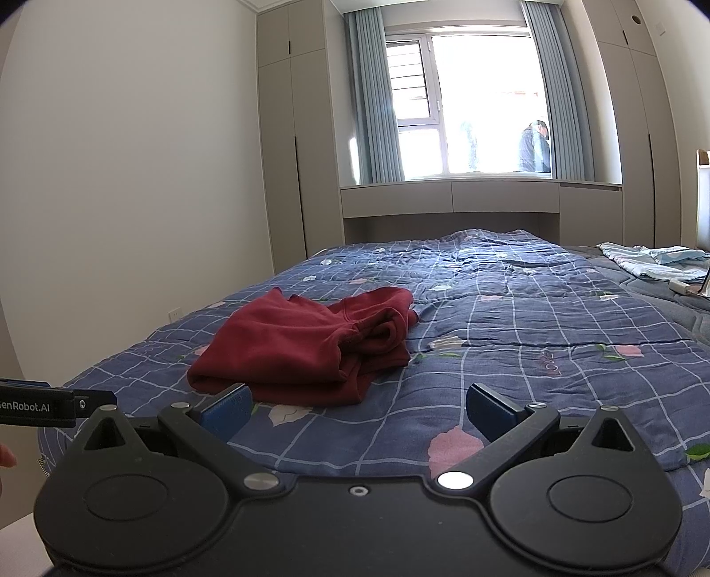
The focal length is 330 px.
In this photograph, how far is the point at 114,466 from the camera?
49 millimetres

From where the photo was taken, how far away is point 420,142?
2346 mm

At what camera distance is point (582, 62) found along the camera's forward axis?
1.533 meters

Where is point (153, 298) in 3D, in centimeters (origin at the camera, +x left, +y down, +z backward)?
(93.9, -3.0, -129.6)

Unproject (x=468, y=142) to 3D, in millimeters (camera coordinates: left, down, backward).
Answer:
(-847, -1265, -2277)

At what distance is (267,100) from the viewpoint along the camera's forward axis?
1.942 m

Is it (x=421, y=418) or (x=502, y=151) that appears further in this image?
(x=502, y=151)

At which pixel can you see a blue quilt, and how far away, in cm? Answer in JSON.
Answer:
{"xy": [532, 336], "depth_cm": 40.0}

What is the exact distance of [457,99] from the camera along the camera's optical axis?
220.2 cm

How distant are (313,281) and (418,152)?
194.0 cm

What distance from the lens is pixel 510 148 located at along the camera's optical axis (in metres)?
2.205

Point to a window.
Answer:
(470,107)

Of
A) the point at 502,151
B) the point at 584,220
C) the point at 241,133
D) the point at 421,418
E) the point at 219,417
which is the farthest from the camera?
the point at 502,151

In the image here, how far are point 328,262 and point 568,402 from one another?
968mm

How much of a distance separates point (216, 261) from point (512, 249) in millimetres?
1483

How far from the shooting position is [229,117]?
1696mm

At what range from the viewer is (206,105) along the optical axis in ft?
4.895

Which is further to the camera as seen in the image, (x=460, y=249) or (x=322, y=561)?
(x=460, y=249)

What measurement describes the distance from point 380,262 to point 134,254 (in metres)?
1.057
